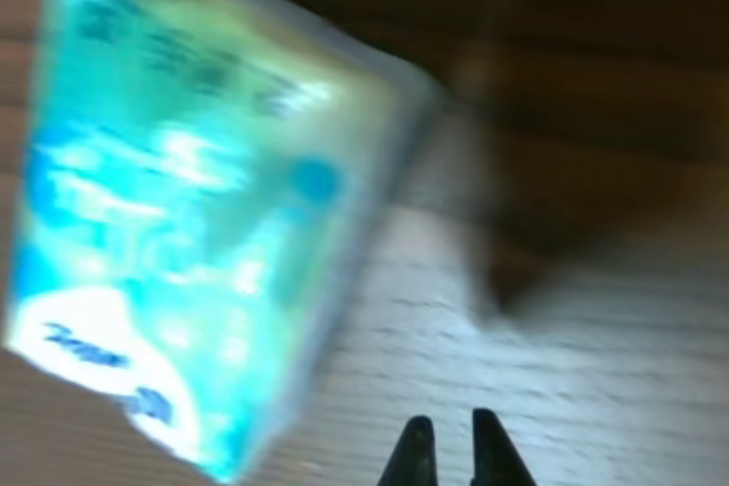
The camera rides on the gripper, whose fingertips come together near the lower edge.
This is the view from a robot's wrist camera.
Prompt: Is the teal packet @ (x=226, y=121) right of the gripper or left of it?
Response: Left

